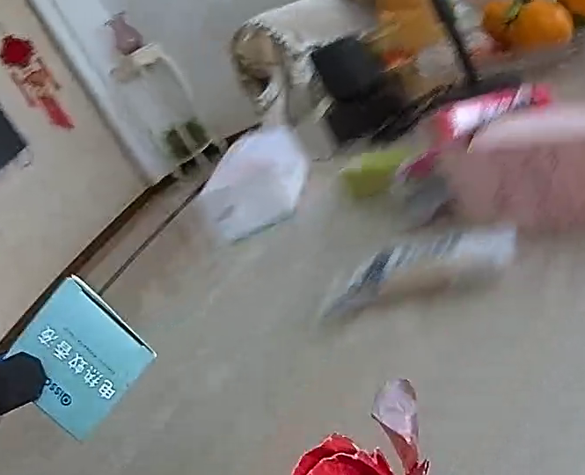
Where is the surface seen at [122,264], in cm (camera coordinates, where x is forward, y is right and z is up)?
(285.5, -92.3, -11.6)

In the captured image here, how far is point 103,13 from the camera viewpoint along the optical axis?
3481 millimetres

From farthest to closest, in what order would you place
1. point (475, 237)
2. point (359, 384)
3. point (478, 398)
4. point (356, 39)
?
point (356, 39) > point (475, 237) > point (359, 384) > point (478, 398)

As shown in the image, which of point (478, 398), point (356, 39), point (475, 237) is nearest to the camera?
point (478, 398)

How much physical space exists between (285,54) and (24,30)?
2.479 metres

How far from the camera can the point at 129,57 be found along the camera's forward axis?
3.430 meters

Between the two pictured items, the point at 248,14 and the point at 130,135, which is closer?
the point at 248,14

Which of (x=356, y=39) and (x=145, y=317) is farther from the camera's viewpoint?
(x=356, y=39)

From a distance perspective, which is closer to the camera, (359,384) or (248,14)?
(359,384)

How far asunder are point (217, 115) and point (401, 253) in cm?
344.3

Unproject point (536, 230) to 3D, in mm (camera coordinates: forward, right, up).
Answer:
(303, 145, 9)

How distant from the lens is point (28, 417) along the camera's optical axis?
0.461m

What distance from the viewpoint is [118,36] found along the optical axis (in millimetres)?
3453

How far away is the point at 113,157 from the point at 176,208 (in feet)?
2.360

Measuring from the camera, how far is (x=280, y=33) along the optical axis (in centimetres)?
160.9

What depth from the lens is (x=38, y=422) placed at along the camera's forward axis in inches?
17.12

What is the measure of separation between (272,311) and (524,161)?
198 mm

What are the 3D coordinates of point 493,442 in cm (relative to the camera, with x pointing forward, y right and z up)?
(19.1, 7.9, -7.9)

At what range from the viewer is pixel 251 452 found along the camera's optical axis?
260mm

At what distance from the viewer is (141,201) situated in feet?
12.284

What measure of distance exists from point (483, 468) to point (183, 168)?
3805 millimetres

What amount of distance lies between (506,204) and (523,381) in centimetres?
13.5

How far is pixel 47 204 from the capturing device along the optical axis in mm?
3143
